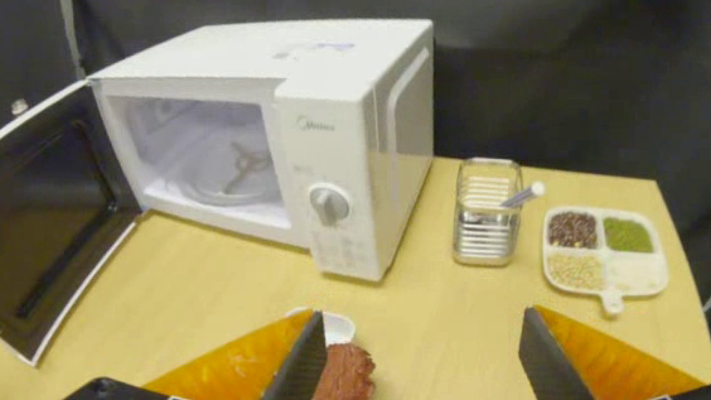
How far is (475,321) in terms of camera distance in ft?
1.33

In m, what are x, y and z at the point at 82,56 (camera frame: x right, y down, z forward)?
(-0.794, -0.449, 0.929)

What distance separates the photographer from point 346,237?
0.41 m

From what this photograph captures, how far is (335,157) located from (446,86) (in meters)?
0.49

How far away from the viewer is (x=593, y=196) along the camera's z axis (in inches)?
22.19

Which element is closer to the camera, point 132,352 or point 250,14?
point 132,352

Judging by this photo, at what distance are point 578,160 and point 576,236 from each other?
0.35 metres

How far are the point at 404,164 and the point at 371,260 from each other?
0.426 ft

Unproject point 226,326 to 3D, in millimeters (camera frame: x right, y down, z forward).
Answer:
(-145, 156, 424)

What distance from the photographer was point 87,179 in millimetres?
485

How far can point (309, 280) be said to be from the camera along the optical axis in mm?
479

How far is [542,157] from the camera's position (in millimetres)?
781

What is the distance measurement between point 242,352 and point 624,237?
51.7 centimetres

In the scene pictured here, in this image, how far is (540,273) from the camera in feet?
1.49

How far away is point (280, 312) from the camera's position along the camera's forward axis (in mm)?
439

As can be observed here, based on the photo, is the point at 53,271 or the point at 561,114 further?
the point at 561,114

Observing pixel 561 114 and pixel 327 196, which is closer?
pixel 327 196

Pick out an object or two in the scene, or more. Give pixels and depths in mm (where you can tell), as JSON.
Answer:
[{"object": "microwave oven", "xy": [281, 139], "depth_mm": 381}, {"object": "food", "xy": [344, 375]}]
